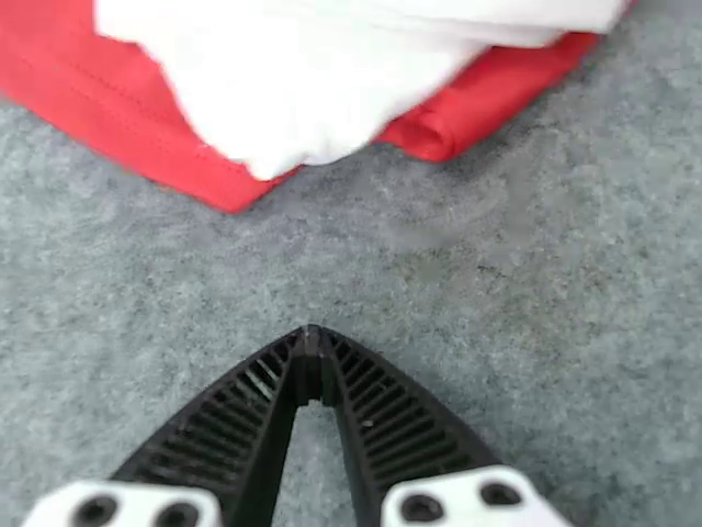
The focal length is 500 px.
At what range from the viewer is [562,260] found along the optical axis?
0.131 meters

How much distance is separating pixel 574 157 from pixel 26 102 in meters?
0.151

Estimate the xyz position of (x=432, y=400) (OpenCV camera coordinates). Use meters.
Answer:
(0.018, 0.027, 0.097)

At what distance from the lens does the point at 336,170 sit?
13.6cm

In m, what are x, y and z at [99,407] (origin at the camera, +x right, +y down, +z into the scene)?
(-0.062, 0.038, 0.129)

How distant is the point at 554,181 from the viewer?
13.3 cm

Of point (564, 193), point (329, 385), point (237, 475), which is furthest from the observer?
point (564, 193)

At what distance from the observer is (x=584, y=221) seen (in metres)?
0.132

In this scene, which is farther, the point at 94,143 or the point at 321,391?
the point at 94,143

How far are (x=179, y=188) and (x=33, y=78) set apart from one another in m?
0.054

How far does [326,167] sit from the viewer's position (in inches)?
5.37

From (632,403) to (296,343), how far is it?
86mm

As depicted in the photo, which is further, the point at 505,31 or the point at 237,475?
the point at 505,31

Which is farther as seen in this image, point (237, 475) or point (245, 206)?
point (245, 206)

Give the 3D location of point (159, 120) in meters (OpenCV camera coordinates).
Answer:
(-0.049, -0.038, 0.137)

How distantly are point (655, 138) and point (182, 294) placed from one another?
0.436ft

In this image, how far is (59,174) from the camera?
0.137 meters

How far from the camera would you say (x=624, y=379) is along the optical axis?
0.415 feet

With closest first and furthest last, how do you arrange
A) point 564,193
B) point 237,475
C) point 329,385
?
1. point 237,475
2. point 329,385
3. point 564,193

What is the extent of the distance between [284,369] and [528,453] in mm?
66

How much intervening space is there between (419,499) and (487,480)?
0.011 m

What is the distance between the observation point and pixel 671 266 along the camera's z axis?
0.130m

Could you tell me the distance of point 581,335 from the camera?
12.9 centimetres
